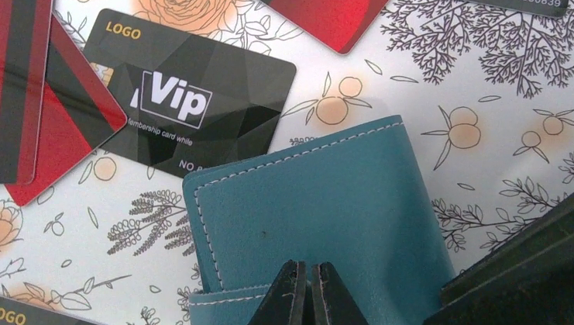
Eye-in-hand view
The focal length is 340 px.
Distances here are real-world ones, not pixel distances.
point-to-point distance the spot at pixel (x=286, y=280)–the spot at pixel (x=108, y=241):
0.082 m
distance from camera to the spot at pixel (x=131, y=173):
0.129 m
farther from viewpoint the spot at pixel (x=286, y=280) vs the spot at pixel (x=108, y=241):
The spot at pixel (x=108, y=241)
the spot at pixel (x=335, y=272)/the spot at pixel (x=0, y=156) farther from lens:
The spot at pixel (x=0, y=156)
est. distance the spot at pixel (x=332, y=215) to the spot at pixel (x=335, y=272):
0.021 m
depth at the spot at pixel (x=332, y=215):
0.100 m
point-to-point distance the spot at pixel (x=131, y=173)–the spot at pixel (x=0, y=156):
0.054 m
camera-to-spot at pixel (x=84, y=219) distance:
0.129 m
